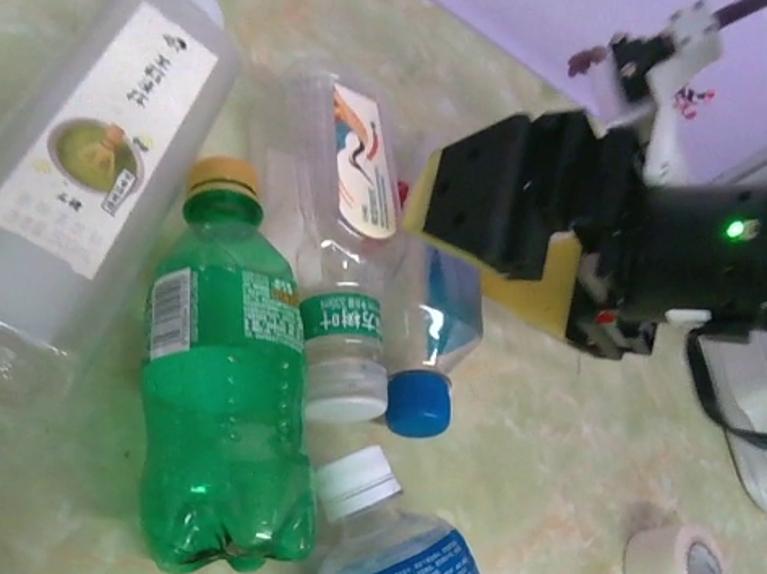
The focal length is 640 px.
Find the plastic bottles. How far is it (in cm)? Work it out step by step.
Location: (227, 409)
Endpoints: (143, 370), (303, 360)
Size in the image = sqrt((303 - 143)^2 + (370 - 360)^2) = 160 px
Physical size: about 5.4 cm
Depth = focal length * physical size / size in the image = 640 * 5.4 / 160 = 21.6 cm
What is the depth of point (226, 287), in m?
0.220
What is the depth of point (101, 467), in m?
0.228
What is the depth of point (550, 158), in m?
0.240
